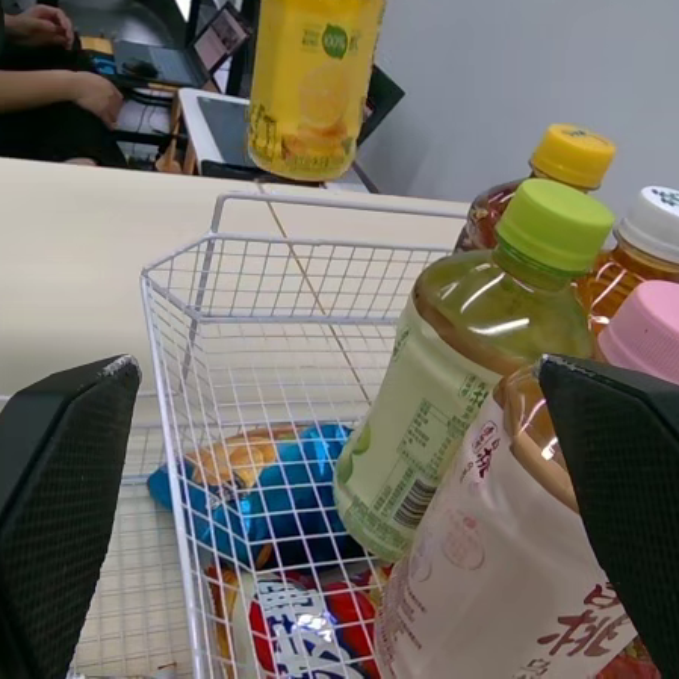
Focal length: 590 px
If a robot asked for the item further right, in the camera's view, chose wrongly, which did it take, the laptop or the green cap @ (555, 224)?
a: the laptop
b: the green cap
a
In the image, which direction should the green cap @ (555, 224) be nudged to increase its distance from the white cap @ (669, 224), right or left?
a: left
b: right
a
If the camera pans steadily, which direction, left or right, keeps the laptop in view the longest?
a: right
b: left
b
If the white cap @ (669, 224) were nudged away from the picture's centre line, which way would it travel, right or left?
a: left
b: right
b
